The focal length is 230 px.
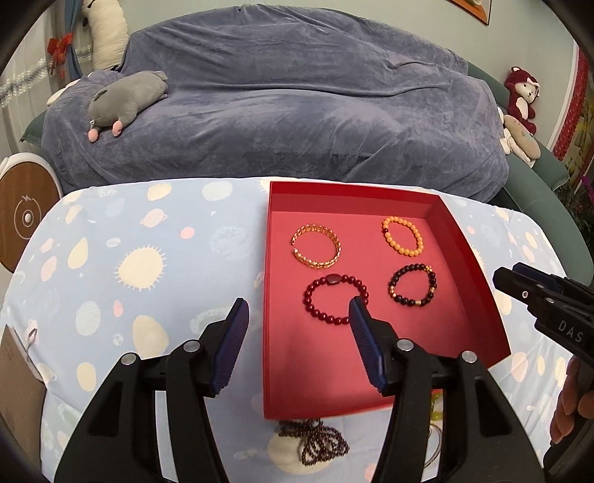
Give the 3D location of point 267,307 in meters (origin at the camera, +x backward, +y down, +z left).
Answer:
(-0.173, 0.052, 0.024)

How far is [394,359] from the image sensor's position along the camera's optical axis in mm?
70

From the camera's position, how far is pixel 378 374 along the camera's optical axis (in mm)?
67

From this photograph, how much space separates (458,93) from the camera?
2.665 ft

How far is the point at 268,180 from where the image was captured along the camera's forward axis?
343 millimetres

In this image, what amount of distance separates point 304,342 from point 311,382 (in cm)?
3.9

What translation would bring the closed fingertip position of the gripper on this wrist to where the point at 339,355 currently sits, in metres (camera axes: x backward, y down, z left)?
(-0.056, 0.068, -0.038)

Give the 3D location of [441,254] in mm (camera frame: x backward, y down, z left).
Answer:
(-273, 18, -201)

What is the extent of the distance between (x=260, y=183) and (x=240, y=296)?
185mm

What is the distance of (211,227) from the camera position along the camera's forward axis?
0.892 ft

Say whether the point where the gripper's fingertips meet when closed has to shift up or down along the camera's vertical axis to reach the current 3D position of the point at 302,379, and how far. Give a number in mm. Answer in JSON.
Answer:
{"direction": "down", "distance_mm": 83}

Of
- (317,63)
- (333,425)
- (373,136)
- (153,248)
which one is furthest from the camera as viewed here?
(317,63)

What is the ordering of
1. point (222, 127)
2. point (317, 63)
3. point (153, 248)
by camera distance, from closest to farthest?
point (153, 248), point (222, 127), point (317, 63)

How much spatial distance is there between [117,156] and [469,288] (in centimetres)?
101.6

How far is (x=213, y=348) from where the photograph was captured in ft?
0.250

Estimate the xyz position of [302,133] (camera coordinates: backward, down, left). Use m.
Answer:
(-0.670, -0.343, -0.017)

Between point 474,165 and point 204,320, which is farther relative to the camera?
point 474,165

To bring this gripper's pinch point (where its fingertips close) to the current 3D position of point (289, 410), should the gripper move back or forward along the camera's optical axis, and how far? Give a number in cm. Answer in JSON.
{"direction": "forward", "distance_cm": 1.9}

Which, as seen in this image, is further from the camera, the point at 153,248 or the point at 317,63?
the point at 317,63

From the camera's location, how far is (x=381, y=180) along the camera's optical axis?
2.620 feet

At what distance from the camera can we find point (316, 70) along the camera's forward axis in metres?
0.835

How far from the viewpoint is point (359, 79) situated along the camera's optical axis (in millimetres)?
860

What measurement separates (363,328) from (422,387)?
4.2 centimetres

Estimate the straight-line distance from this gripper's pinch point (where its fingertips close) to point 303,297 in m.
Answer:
0.094

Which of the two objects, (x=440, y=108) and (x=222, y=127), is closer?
(x=222, y=127)

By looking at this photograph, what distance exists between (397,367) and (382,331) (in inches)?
0.80

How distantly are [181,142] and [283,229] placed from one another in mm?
595
